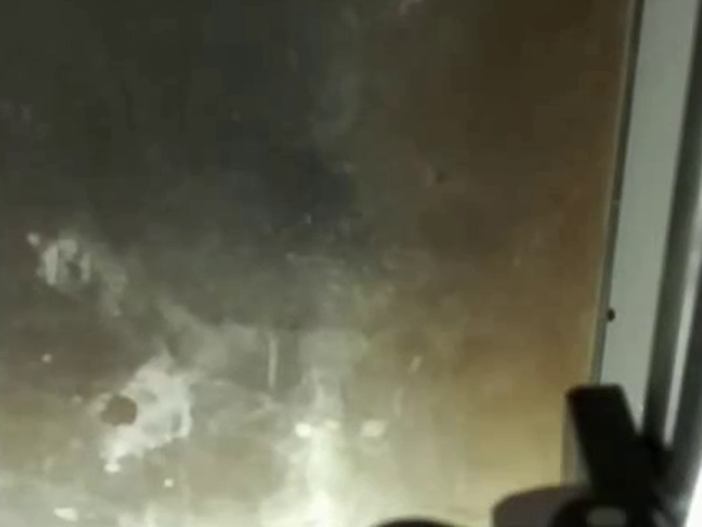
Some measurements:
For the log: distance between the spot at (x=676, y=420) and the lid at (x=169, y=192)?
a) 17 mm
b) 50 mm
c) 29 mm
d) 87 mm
d)
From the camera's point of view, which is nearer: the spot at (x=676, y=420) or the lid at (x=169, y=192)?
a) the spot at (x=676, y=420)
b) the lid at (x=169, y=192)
a)
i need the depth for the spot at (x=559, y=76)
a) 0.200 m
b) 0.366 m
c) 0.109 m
a)
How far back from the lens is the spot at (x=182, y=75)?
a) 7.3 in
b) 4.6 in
a)
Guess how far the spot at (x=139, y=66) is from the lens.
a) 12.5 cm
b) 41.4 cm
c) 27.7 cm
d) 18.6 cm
d)
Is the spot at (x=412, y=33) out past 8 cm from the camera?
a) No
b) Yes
b)
